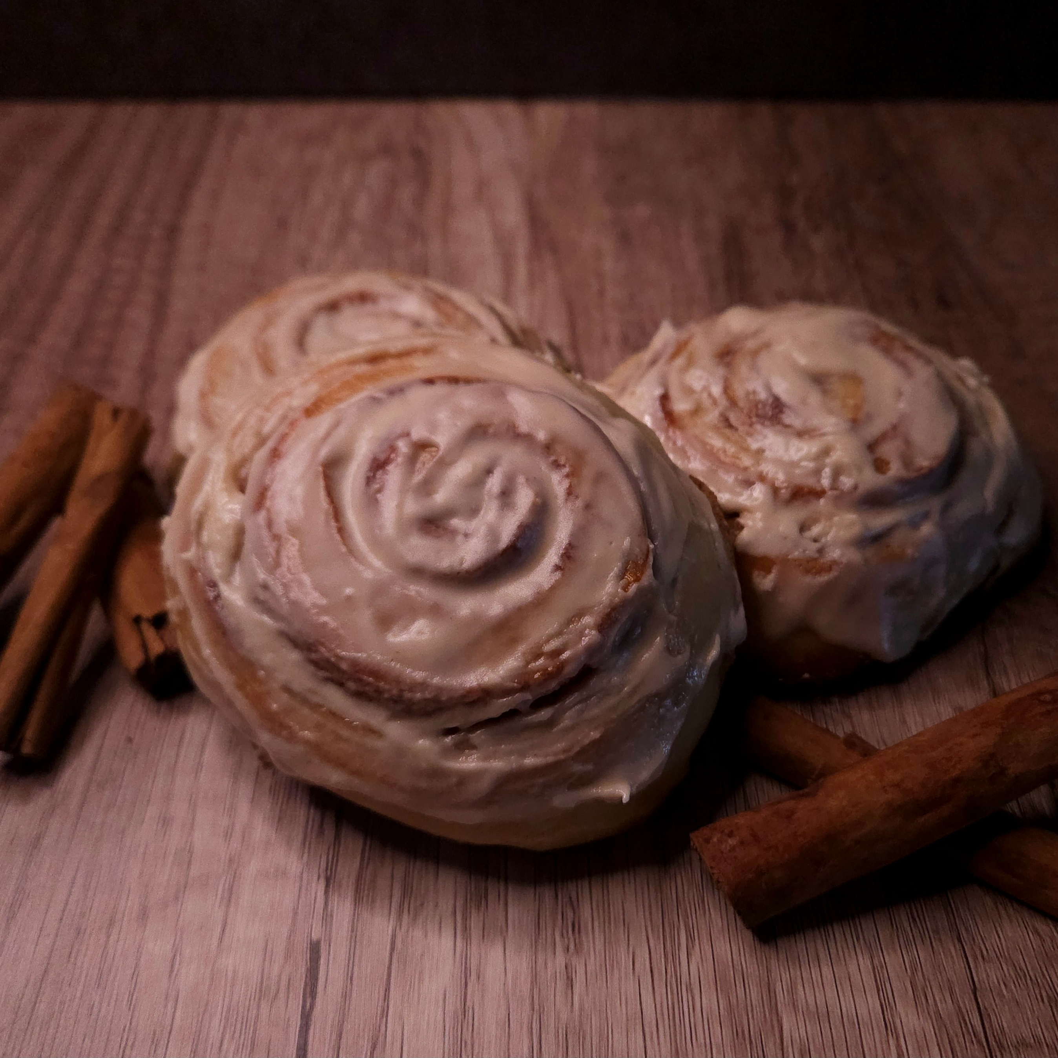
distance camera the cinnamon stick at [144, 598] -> 28.4 cm
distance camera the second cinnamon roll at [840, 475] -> 26.7 cm
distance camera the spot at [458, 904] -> 25.9 cm
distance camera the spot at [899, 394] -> 27.7 cm
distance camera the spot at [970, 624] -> 29.8 cm
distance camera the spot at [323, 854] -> 26.5 cm
